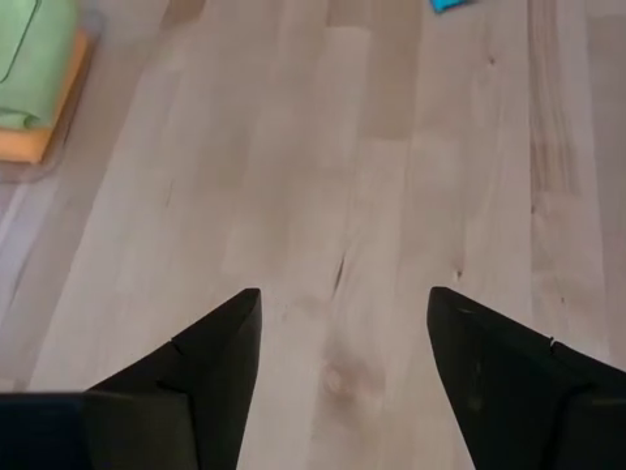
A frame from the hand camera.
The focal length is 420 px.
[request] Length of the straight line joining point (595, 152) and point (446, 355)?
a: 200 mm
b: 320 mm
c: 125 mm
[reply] b
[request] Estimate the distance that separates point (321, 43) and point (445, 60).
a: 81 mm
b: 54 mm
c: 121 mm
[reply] c
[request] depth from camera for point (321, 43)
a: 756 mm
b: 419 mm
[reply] b
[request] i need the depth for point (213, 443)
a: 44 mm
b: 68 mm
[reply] b
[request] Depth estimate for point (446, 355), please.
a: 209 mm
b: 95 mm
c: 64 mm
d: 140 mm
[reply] b
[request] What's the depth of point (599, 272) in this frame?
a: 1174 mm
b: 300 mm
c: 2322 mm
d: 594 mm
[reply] b
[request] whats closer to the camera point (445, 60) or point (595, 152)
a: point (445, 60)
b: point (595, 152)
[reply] b
